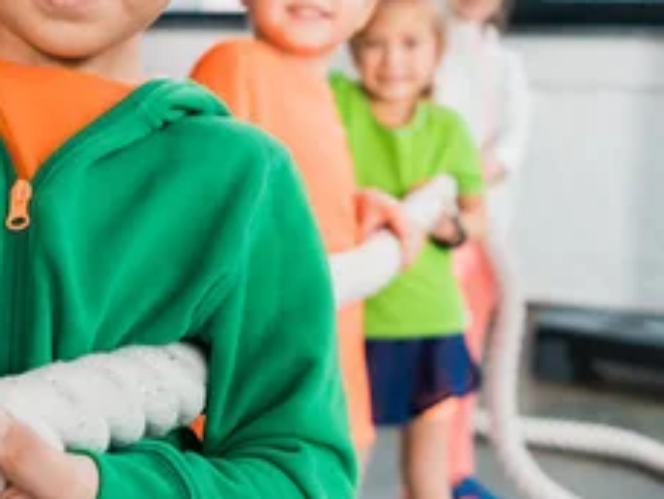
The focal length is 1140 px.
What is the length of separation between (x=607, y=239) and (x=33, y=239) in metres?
3.24

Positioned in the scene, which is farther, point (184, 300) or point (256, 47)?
point (256, 47)

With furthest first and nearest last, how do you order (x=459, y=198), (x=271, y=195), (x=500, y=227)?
(x=500, y=227) → (x=459, y=198) → (x=271, y=195)

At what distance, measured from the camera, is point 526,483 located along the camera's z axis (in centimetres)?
222

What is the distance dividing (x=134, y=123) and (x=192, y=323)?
4.9 inches

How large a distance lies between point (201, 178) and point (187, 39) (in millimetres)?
3652

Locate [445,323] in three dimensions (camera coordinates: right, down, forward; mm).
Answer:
(166, 107, 1720)

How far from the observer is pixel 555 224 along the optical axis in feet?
12.3

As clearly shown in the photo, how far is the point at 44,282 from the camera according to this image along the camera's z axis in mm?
627

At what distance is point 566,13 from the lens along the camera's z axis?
3702 millimetres

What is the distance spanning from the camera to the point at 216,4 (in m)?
4.27

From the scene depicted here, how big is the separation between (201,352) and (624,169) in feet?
10.2

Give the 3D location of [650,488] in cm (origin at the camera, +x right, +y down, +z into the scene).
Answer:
(67, 50, 251)

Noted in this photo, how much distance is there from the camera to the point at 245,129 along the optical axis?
70 cm

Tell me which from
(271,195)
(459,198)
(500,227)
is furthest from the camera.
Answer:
(500,227)

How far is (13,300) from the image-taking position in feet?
2.09

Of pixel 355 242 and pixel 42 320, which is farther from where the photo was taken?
pixel 355 242

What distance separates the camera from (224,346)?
692mm

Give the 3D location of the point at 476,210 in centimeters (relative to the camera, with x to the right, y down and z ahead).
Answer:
(23, -6, 182)

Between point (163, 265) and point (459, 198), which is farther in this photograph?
point (459, 198)

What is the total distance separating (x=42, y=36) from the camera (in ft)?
2.09

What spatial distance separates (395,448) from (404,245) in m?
1.47

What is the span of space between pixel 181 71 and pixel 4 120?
12.1 feet
